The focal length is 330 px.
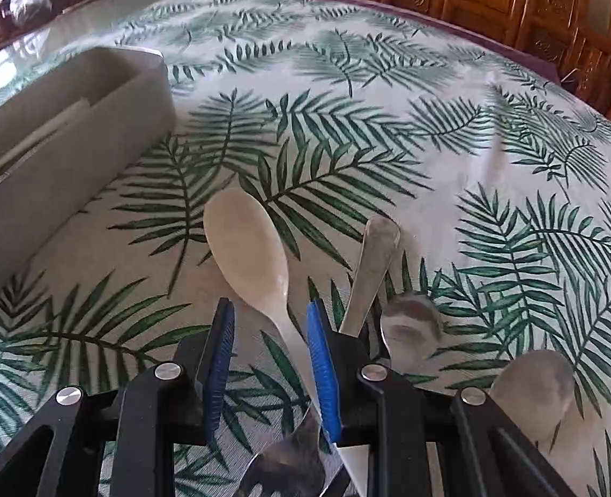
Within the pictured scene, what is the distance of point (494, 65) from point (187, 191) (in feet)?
1.403

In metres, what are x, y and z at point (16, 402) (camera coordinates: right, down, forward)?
(-0.136, 0.080, 0.100)

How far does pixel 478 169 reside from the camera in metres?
0.211

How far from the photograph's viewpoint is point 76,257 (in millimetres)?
151

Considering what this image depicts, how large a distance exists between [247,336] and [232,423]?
38mm

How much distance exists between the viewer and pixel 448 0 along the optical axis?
77.2 centimetres

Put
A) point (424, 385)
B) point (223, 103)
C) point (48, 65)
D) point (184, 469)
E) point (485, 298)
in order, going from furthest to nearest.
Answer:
point (48, 65) > point (223, 103) > point (485, 298) > point (424, 385) > point (184, 469)

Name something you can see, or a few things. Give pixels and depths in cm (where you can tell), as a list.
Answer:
- white spoon (247,249): 14.9 cm
- small metal spoon (409,328): 14.3 cm
- metal fork (278,482): 10.3 cm
- larger metal spoon (533,395)
- grey tray (57,167): 14.0 cm
- leaf-print tablecloth (460,144): 22.7 cm

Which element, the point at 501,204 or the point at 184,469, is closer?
the point at 184,469

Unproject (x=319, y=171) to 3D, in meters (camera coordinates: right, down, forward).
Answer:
(0.009, -0.047, 0.197)

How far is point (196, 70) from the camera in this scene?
27.4 centimetres

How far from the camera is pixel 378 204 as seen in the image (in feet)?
0.605

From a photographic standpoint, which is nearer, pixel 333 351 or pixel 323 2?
pixel 333 351

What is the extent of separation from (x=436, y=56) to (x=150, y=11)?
0.490 metres

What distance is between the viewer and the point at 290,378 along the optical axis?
12.8 centimetres

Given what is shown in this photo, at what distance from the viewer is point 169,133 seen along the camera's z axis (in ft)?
0.699

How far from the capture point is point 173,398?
2.73 inches

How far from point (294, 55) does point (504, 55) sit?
77.1 cm
